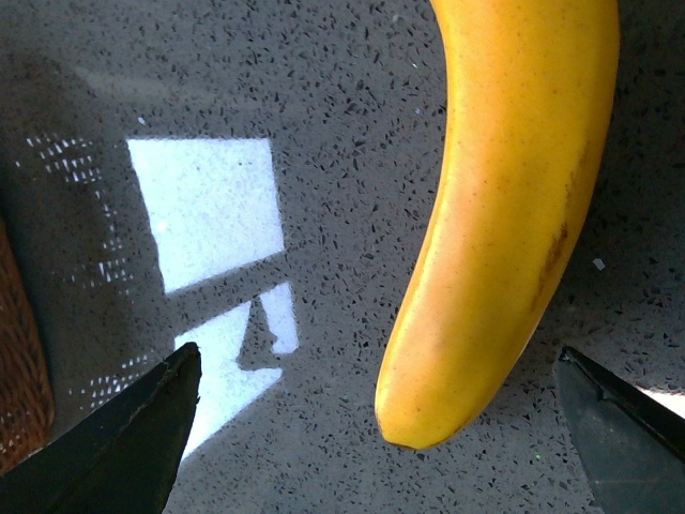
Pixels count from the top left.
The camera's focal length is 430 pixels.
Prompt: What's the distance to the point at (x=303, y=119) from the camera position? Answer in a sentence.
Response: The distance from the camera to the point at (x=303, y=119) is 0.16 metres.

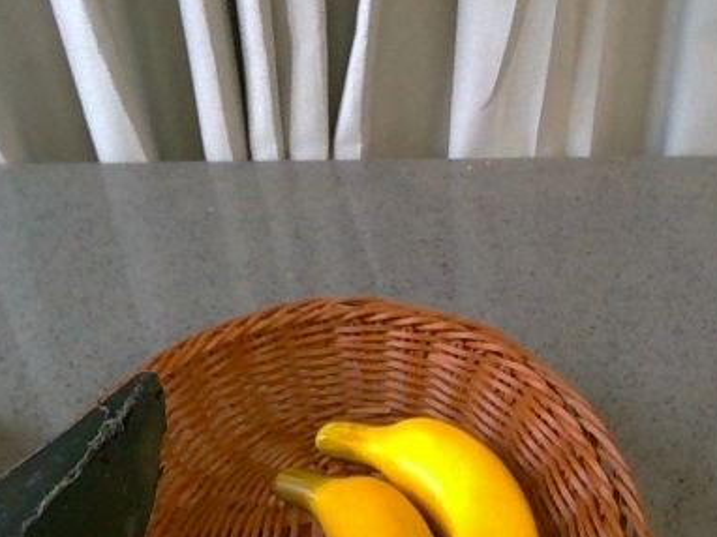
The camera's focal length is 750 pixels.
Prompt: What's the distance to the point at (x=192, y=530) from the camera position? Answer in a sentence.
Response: The distance from the camera to the point at (x=192, y=530) is 0.34 metres.

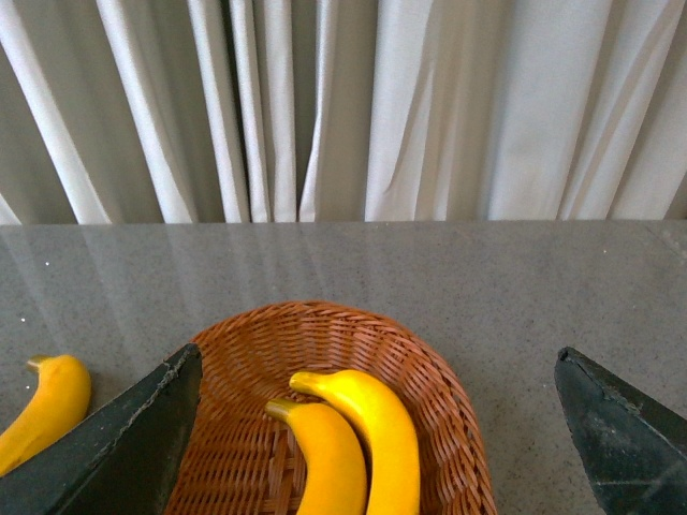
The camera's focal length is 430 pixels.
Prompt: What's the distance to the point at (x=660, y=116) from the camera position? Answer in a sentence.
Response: The distance from the camera to the point at (x=660, y=116) is 0.55 metres.

